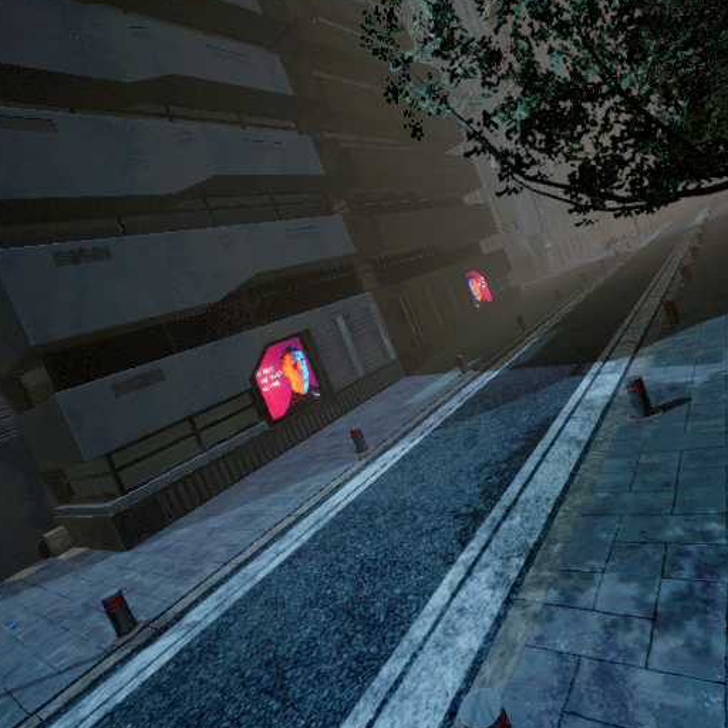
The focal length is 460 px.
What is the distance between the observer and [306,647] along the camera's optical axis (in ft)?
14.7

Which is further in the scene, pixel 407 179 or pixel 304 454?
pixel 407 179

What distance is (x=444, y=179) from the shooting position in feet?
79.2

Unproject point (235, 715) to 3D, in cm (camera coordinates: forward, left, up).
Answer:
(401, 107, -295)

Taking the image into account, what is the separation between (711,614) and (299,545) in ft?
16.6

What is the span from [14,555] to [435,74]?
95.8 feet

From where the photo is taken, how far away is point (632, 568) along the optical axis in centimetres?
362

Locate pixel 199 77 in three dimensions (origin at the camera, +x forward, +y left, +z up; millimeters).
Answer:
(13476, 4845, 8524)

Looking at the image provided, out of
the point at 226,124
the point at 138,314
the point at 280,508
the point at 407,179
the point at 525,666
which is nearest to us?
the point at 525,666

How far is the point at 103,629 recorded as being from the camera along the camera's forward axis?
6.60m

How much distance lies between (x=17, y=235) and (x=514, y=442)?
11.6 metres

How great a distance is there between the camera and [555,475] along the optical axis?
5.65 m

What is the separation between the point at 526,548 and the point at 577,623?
122 cm

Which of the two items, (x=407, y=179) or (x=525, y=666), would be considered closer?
(x=525, y=666)

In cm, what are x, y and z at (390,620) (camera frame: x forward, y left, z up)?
(433, -26, -239)

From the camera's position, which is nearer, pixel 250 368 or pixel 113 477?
pixel 113 477

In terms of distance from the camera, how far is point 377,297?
17145mm

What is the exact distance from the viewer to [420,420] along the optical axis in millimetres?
10657

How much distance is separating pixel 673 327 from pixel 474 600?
8400 mm

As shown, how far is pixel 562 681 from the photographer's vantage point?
2.96 metres

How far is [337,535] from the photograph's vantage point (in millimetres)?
6538

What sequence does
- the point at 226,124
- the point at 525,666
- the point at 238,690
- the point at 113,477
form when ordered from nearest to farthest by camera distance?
the point at 525,666
the point at 238,690
the point at 113,477
the point at 226,124

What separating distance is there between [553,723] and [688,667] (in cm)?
88
